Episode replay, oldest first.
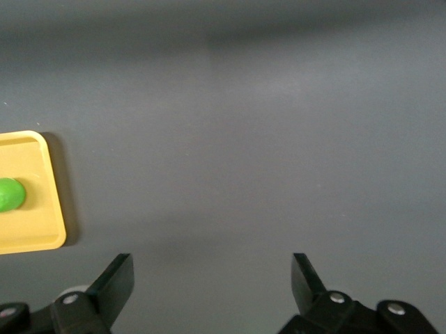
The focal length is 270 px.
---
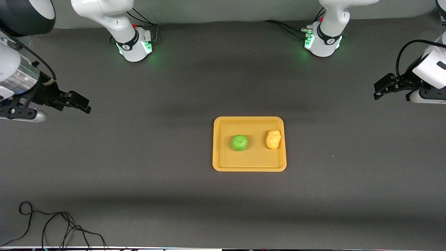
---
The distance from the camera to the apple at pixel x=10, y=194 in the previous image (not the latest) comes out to 56.0 cm.
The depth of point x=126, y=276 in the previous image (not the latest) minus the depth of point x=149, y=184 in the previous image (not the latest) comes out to -44.7 cm.
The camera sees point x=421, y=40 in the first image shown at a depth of 52.6 cm.
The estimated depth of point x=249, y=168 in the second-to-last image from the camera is 57.7 cm.
